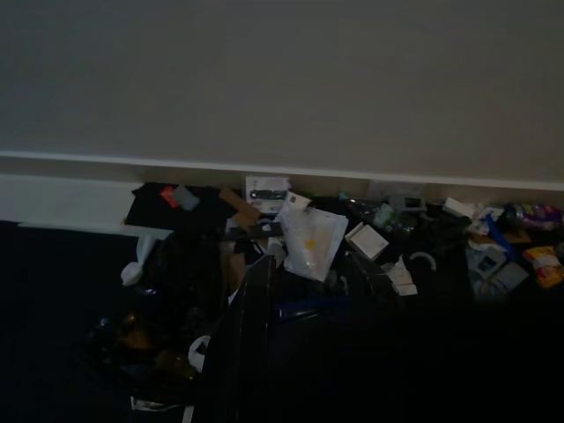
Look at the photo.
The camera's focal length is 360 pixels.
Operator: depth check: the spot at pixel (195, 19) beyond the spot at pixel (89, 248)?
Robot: nope
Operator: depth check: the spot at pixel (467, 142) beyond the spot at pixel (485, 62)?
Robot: yep
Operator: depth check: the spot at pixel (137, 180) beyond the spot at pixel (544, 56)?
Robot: yep
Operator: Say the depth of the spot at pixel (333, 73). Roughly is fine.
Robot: 59 cm
